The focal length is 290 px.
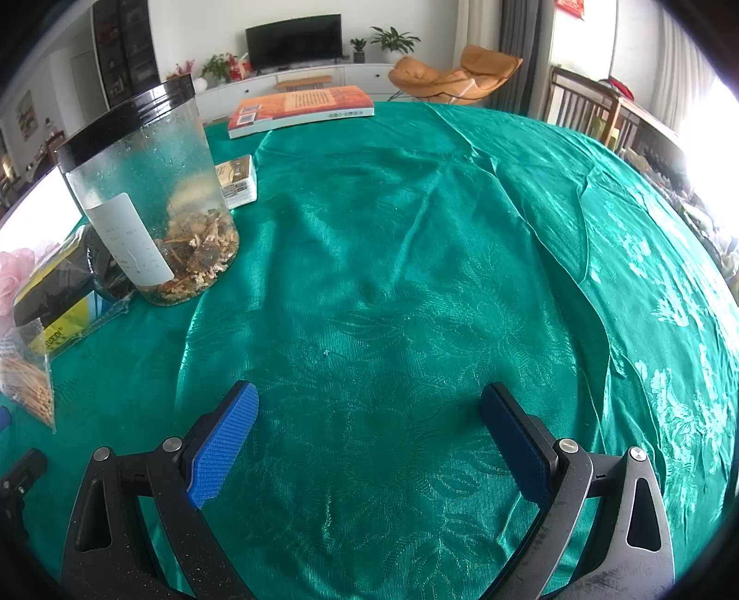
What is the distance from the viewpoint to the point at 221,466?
0.072m

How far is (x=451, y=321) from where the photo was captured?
0.436ft

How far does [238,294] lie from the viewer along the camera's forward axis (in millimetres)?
147

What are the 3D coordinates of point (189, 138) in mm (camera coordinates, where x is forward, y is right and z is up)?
(101, -86, 81)

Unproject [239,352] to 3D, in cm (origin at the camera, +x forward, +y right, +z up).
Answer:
(12.6, -6.0, -2.2)

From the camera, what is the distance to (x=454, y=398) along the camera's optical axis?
11.1 centimetres

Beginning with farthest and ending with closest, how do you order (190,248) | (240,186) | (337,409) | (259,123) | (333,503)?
(259,123) > (240,186) > (190,248) > (337,409) > (333,503)

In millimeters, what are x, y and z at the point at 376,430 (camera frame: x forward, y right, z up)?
(104, 4, -49)

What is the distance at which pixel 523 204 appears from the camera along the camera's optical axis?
0.196m

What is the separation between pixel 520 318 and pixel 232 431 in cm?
14.1

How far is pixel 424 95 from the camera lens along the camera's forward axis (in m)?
1.406

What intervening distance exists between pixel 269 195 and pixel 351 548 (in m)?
0.230

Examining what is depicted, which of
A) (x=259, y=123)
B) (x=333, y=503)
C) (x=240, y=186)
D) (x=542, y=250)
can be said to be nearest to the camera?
(x=333, y=503)

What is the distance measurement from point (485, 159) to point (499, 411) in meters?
0.258

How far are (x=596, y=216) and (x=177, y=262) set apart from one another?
0.341m

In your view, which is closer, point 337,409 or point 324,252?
point 337,409

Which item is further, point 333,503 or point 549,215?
point 549,215

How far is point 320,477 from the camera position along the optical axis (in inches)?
3.65

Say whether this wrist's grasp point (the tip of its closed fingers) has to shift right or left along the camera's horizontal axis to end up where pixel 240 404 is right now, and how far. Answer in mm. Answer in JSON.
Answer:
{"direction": "left", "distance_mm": 47}

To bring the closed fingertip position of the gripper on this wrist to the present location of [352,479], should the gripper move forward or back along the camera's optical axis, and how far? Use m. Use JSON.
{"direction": "back", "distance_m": 0.037}

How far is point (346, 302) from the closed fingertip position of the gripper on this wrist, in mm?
41

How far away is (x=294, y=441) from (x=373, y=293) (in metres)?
0.080

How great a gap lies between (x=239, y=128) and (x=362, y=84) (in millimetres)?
2429

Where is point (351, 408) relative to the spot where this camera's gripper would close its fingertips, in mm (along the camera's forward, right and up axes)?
(-19, -7, -5)

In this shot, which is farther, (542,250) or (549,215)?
(549,215)

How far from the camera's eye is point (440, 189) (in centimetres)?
20.5

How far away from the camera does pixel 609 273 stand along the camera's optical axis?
15.5 centimetres
